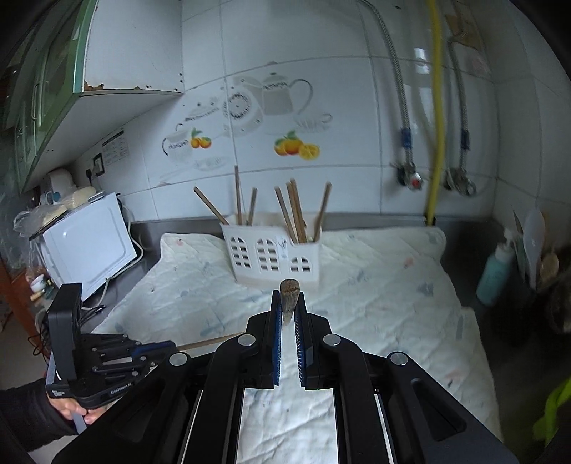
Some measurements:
[request] Farther one, the spot at pixel <100, 205> or the spot at pixel <295, 410>?
Options: the spot at pixel <295, 410> | the spot at pixel <100, 205>
[reply] the spot at pixel <100, 205>
[request] Who's farther from the camera here, the spot at pixel <288, 335> or the spot at pixel <157, 198>?
Options: the spot at pixel <288, 335> | the spot at pixel <157, 198>
[reply] the spot at pixel <157, 198>
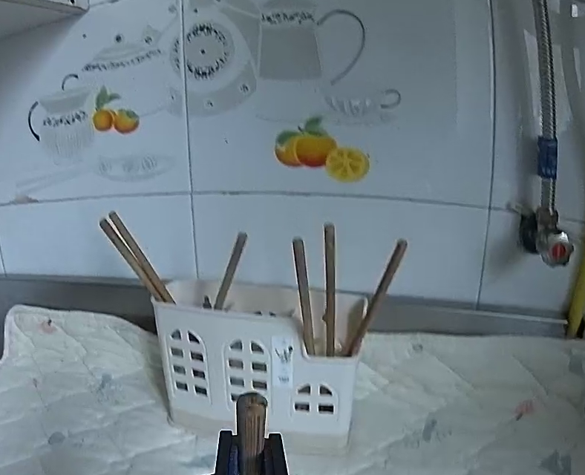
[request] Farther one, the spot at pixel <241, 464> or the spot at pixel <200, 73>?
Options: the spot at pixel <241, 464> | the spot at pixel <200, 73>
[reply] the spot at pixel <200, 73>
[request] Who's farther from the camera here, the spot at pixel <66, 309> or the spot at pixel <146, 22>?
Options: the spot at pixel <66, 309> | the spot at pixel <146, 22>
[reply] the spot at pixel <66, 309>
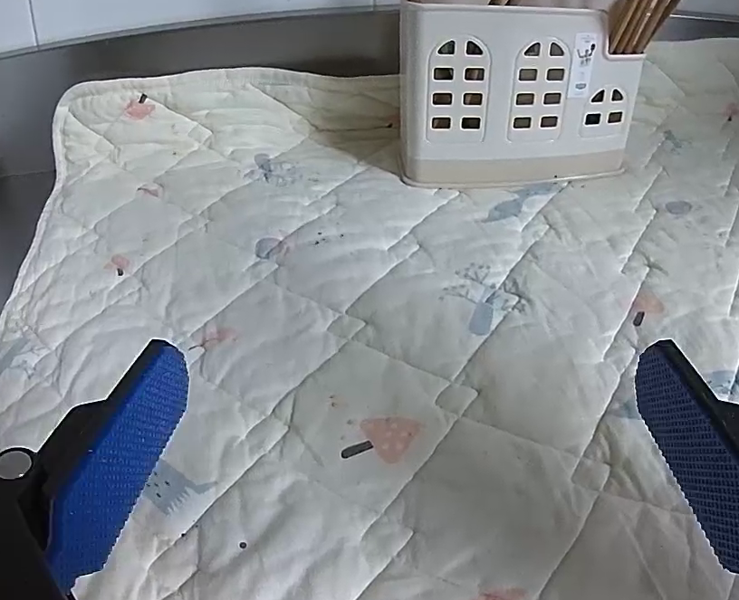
[request] Farther one, the spot at pixel <72, 507> or the spot at pixel <394, 70>?
Options: the spot at pixel <394, 70> | the spot at pixel <72, 507>
[reply] the spot at pixel <394, 70>
[request] Who's farther from the camera here, the spot at pixel <263, 249> or the spot at pixel <132, 483>?
Options: the spot at pixel <263, 249> | the spot at pixel <132, 483>
[reply] the spot at pixel <263, 249>
